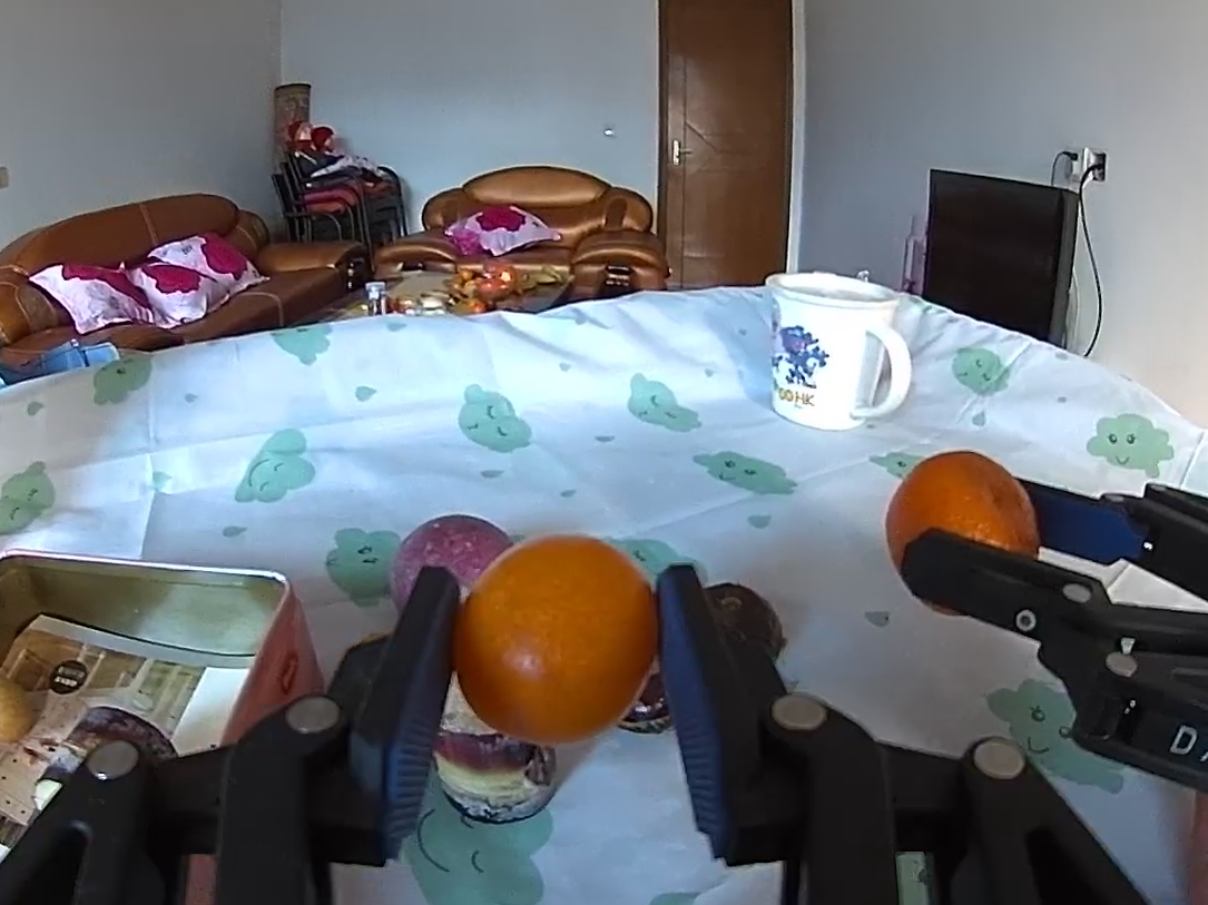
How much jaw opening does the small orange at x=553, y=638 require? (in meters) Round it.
~0.03m
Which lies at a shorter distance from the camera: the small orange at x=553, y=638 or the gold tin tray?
The small orange
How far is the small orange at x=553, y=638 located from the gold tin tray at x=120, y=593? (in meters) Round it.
~0.22m
